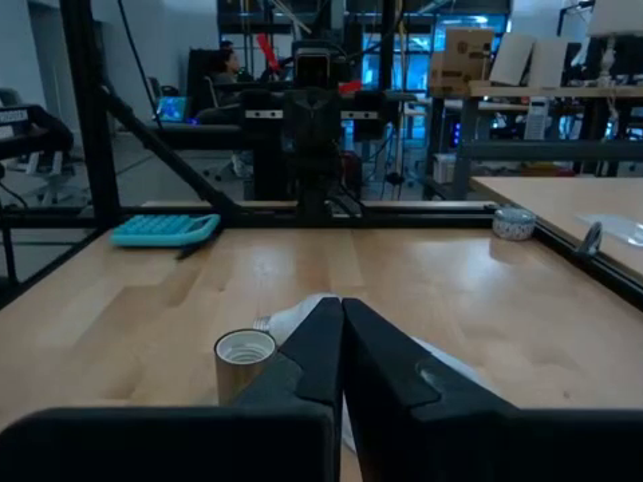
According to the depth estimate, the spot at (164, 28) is 182.3 inches from the camera.
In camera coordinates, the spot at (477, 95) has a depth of 97.5 inches.
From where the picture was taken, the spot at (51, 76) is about 211.8 inches away.
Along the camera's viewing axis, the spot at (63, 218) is 29.0 inches out.
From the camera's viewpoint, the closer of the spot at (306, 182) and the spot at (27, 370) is the spot at (27, 370).
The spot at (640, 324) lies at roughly 18.9 inches from the camera.
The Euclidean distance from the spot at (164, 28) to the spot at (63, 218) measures 183.5 inches.
